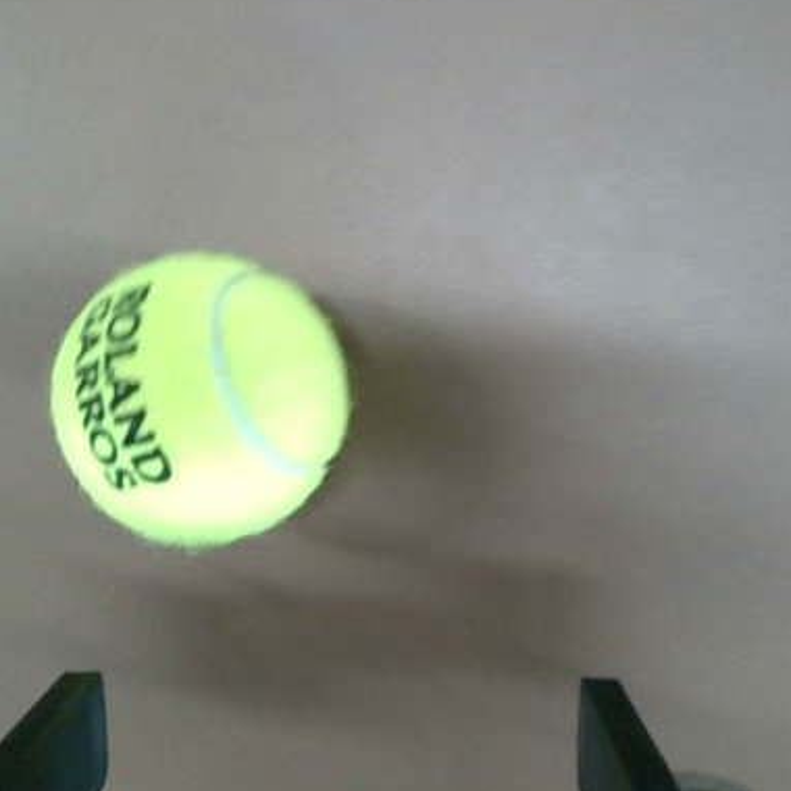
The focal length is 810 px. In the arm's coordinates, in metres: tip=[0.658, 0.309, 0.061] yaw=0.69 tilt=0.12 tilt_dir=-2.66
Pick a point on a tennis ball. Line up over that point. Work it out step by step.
Tennis ball: pixel (200, 402)
Going straight down, the gripper lands at: (388, 598)
Offset right in the image: about -0.028 m
Offset up in the image: about 0.061 m
Image right, in the arm's axes = (cos(yaw), sin(yaw)) = (cos(0.69), sin(0.69)) = (0.771, 0.637)
Image up, in the arm's axes = (-sin(yaw), cos(yaw)) = (-0.637, 0.771)
Move = offset right * image right + offset up * image up = -0.028 * (0.771, 0.637) + 0.061 * (-0.637, 0.771) = (-0.060, 0.029) m
New position = tip + move = (0.658, 0.309) + (-0.060, 0.029) = (0.598, 0.338) m
Distance to move = sqrt((-0.060)^2 + 0.029^2) = 0.067 m
Lined up to begin with (within 0.02 m)? 0.067 >= 0.02, so no
